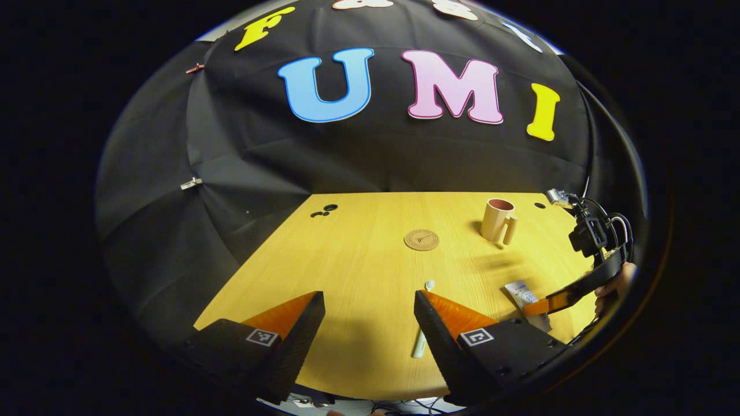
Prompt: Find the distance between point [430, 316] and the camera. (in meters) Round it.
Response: about 0.10 meters

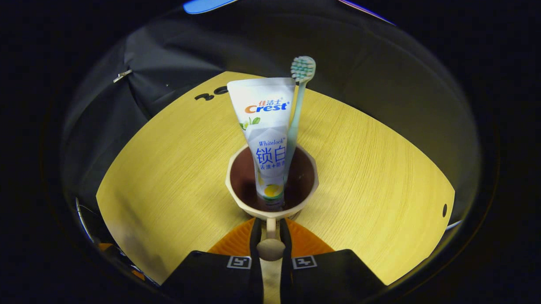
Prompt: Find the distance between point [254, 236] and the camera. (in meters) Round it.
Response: about 0.09 meters

